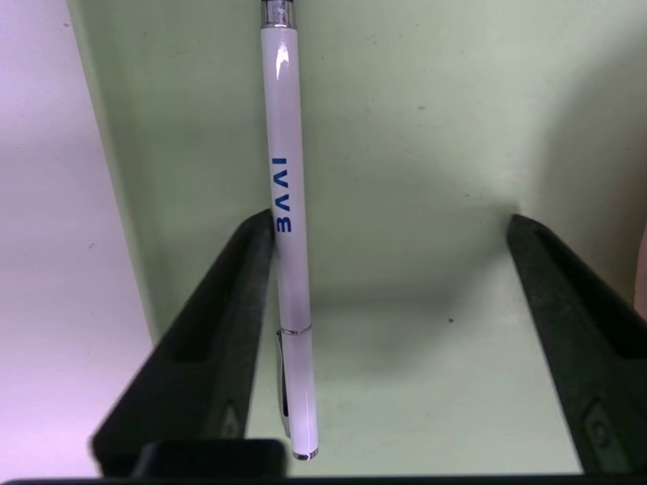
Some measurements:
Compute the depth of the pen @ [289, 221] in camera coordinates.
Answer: about 122 mm
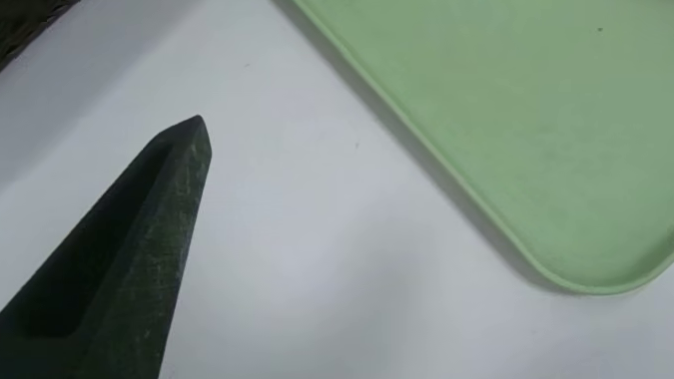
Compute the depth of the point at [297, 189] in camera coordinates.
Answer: about 285 mm
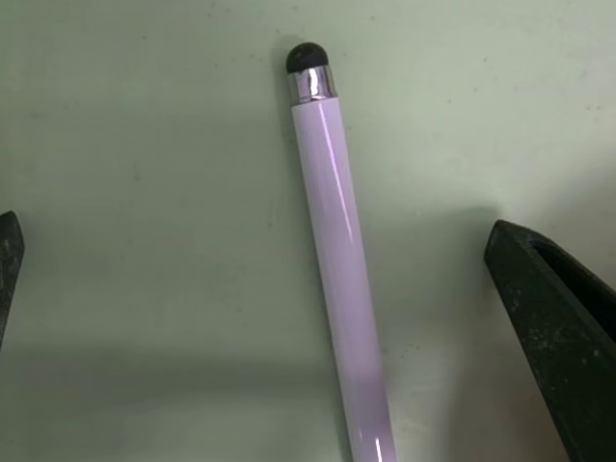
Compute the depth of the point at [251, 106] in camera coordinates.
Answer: about 128 mm
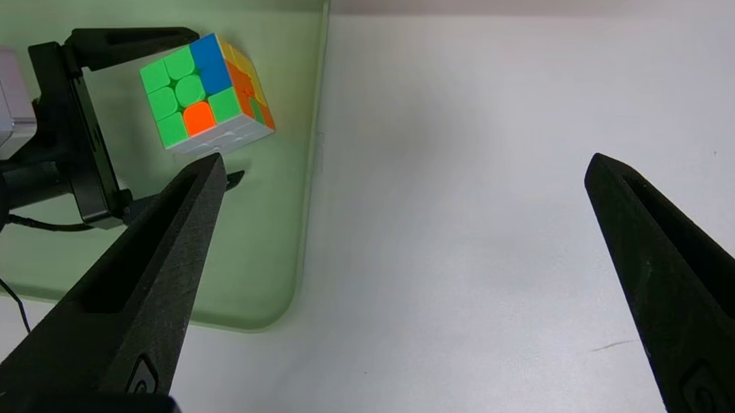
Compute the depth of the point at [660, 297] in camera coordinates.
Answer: about 87 mm
